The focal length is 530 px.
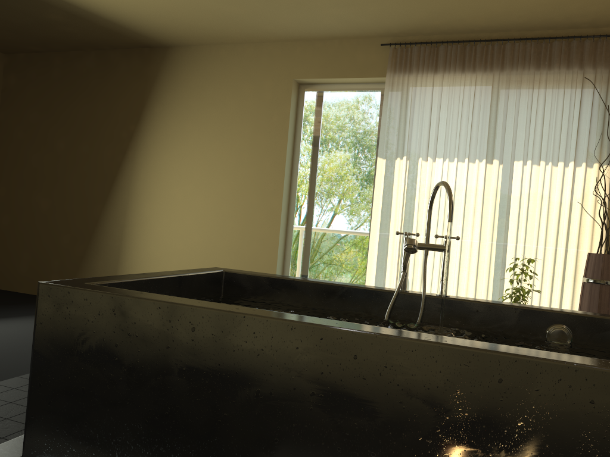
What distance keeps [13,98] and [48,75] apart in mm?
546

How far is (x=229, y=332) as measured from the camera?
1.35m

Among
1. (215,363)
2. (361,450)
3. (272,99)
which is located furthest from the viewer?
(272,99)

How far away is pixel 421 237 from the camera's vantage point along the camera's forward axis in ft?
14.2

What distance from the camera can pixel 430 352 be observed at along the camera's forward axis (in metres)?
1.18

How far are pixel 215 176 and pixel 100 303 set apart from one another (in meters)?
3.60

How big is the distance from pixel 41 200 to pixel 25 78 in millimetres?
1404

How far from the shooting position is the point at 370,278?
4.43 metres

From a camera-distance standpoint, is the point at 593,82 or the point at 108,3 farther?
the point at 108,3

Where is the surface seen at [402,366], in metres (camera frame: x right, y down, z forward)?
(0.22, 0.33, 1.20)

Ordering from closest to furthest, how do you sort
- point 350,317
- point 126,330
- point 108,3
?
point 126,330
point 350,317
point 108,3

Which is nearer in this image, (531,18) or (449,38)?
(531,18)

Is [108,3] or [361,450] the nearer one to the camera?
[361,450]

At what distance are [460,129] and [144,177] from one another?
3.06 meters

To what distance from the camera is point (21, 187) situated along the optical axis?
19.2 ft

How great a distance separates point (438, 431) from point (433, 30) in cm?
377

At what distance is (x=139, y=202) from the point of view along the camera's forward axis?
5.31 metres

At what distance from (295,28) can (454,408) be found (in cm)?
392

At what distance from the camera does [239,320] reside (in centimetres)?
135

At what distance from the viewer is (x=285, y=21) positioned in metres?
4.35

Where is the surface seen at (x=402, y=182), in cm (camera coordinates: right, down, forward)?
(81, -31, 439)

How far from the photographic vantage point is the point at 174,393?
140cm

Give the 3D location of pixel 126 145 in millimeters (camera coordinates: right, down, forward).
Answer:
(-1821, -766, 5391)
